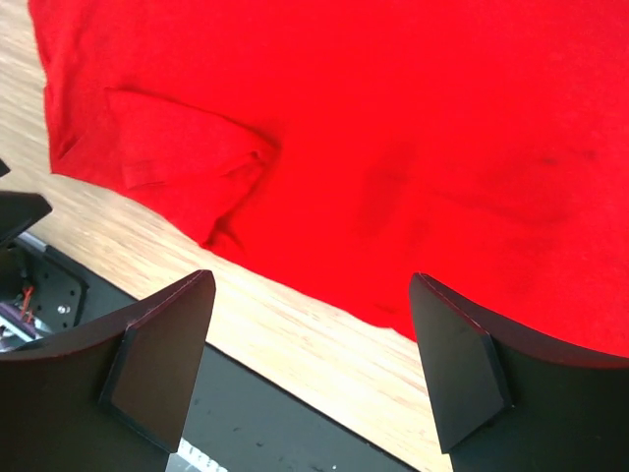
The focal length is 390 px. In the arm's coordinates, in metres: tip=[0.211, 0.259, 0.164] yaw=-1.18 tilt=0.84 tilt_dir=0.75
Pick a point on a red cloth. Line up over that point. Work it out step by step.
Red cloth: pixel (344, 147)
Spot straight below the gripper: (384, 241)
Gap right in the picture ≈ -0.031 m
Gap up in the picture ≈ 0.069 m
Picture right, in the arm's axes = (cos(yaw), sin(yaw)) = (cos(-1.18), sin(-1.18)) = (0.381, -0.925)
Picture up, in the arm's axes = (-sin(yaw), cos(yaw)) = (0.925, 0.381)
Move = gap right × picture right + gap up × picture up = -0.031 × (0.381, -0.925) + 0.069 × (0.925, 0.381) = (0.052, 0.055) m
New position = tip + move = (0.211, 0.259) + (0.052, 0.055) = (0.263, 0.314) m
Distance to move = √(0.052² + 0.055²) = 0.076 m
Lined up already (within 0.02 m)? 0.076 ≥ 0.02, so no
